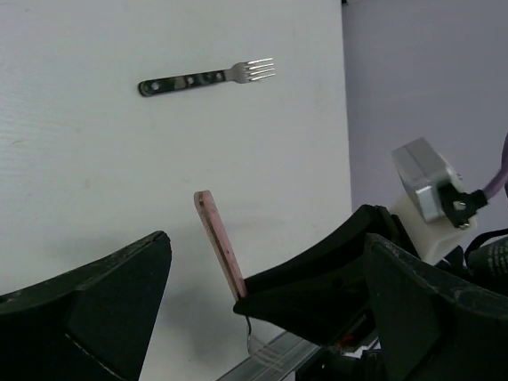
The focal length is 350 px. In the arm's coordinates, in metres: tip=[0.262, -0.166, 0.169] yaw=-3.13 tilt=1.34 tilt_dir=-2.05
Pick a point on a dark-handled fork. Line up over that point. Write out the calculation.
Dark-handled fork: pixel (245, 72)
Going straight down, the gripper lands at: (47, 242)
Gap right in the picture ≈ 0.212 m
Gap up in the picture ≈ 0.217 m
Picture right, in the arm's axes = (cos(yaw), sin(yaw)) = (cos(-3.13), sin(-3.13)) = (-1.000, -0.012)
Picture up, in the arm's axes = (-sin(yaw), cos(yaw)) = (0.012, -1.000)
Move = gap right × picture right + gap up × picture up = 0.212 × (-1.000, -0.012) + 0.217 × (0.012, -1.000) = (-0.209, -0.220) m
Target = tip + move = (0.262, -0.166) + (-0.209, -0.220) = (0.053, -0.386) m
Distance to move = √((-0.209)² + (-0.220)²) = 0.303 m
Lined up before moving (within 0.02 m)? 0.303 ≥ 0.02, so no
